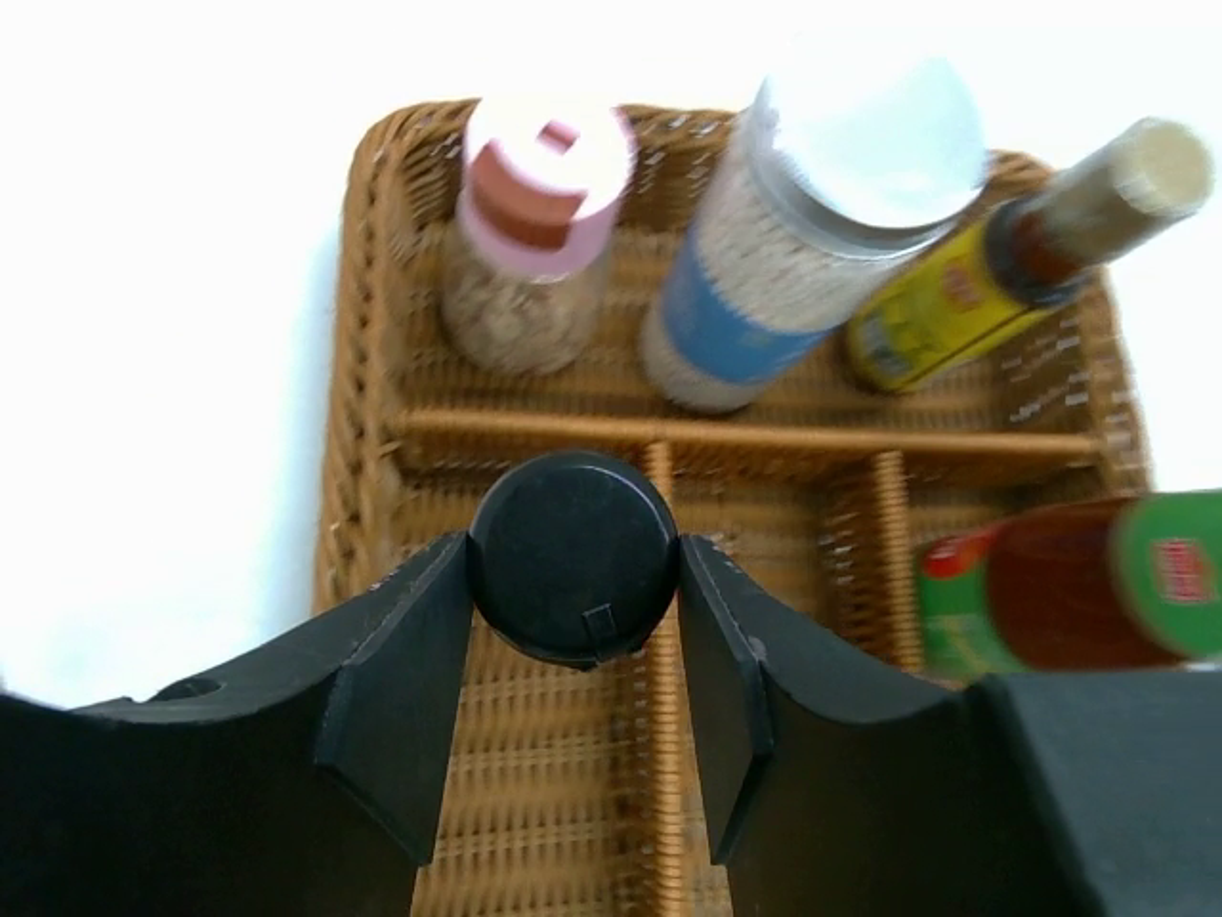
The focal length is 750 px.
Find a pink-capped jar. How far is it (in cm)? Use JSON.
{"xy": [545, 163], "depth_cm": 20.4}
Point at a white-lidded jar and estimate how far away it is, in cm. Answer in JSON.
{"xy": [846, 172], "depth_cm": 16.9}
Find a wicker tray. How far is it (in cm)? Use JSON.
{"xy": [569, 816], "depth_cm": 26.5}
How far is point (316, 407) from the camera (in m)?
0.295
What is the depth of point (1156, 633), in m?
0.176
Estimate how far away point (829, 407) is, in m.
0.319
